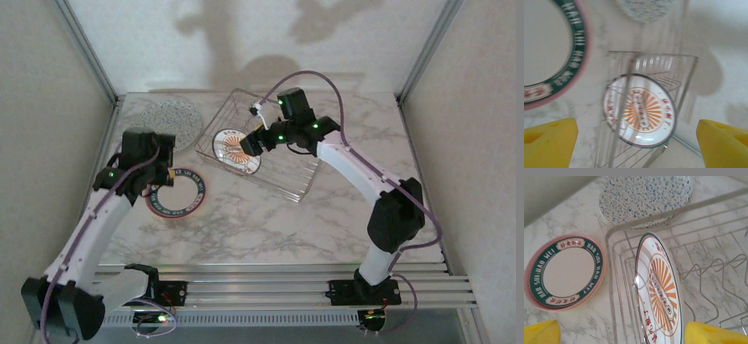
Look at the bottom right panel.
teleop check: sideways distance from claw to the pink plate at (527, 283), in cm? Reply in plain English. The horizontal offset in the image from the tool tip to the pink plate at (527, 283) is 22.2 cm left.
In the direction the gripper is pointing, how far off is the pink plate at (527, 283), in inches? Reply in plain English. The forward distance from the fingertips along the tool axis to the pink plate at (527, 283) is 10.0 in.
